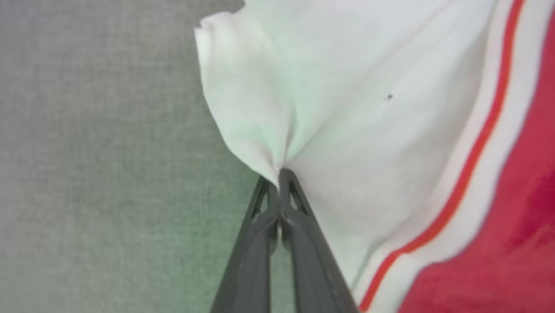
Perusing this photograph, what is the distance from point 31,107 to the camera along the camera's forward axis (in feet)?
0.468

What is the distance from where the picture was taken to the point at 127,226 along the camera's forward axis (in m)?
0.140

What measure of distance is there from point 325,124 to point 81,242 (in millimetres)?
154

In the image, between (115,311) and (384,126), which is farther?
(115,311)

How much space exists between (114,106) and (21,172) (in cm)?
8.3

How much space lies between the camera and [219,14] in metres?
0.111

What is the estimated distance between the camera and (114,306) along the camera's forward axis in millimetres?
153

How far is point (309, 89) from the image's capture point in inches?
4.12

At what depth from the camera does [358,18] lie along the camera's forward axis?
98 mm

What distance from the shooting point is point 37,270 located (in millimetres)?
161

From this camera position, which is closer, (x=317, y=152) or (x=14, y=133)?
(x=317, y=152)

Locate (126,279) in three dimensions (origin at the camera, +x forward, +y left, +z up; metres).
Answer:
(0.146, 0.085, -0.069)

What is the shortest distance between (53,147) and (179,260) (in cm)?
9.8

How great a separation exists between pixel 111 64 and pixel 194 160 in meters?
0.067

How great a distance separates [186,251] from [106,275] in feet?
0.189

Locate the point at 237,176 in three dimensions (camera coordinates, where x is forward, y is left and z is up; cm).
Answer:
(12.2, 1.9, -1.0)

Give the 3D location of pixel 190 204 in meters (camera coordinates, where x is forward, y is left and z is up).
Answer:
(0.129, 0.044, -0.024)

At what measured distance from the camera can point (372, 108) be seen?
0.105 metres

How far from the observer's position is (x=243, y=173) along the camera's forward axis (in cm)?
12.1

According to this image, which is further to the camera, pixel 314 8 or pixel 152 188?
pixel 152 188

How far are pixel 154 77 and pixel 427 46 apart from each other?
124 millimetres
